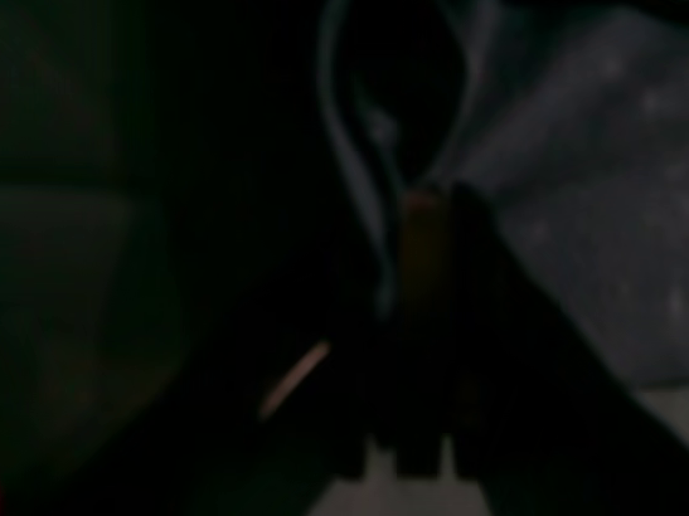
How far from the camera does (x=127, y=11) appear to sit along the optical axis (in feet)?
0.352

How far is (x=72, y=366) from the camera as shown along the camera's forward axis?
0.364 ft

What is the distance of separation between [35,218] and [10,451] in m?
0.036

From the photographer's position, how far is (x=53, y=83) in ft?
0.346

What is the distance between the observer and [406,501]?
0.427 feet

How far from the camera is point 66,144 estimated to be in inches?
4.21

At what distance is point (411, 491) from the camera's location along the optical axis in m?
0.130

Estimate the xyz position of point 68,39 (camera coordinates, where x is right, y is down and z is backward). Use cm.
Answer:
(-4.0, -3.2, -10.6)

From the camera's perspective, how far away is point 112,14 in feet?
0.350

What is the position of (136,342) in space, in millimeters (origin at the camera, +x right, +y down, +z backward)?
(-33, 14, -113)

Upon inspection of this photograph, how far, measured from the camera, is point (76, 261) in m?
0.109

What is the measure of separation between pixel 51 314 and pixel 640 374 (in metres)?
0.115

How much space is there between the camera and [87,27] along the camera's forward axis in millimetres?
106

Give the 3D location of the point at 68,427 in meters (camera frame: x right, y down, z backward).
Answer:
(-0.043, 0.027, -0.112)
